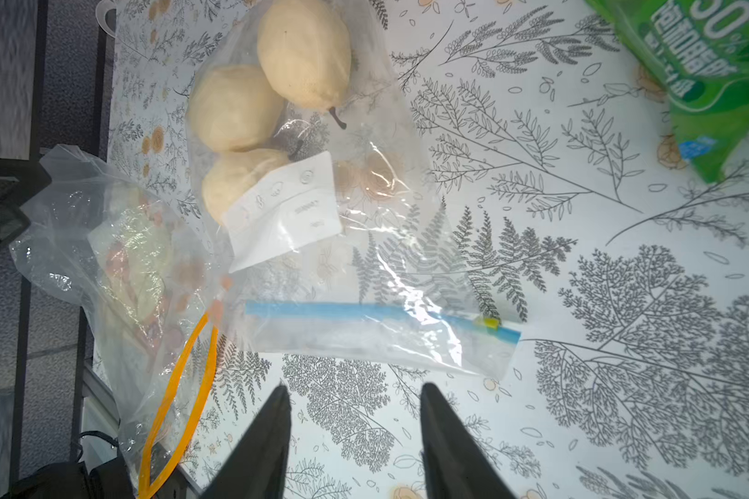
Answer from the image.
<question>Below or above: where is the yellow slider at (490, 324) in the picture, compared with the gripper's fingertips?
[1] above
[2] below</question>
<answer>[1]</answer>
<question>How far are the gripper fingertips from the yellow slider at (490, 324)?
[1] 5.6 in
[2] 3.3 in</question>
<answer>[1]</answer>
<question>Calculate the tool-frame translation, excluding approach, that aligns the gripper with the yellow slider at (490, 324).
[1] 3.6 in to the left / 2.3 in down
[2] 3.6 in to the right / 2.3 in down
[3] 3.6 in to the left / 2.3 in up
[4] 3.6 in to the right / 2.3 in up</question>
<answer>[2]</answer>
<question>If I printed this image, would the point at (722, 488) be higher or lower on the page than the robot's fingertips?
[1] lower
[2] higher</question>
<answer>[1]</answer>
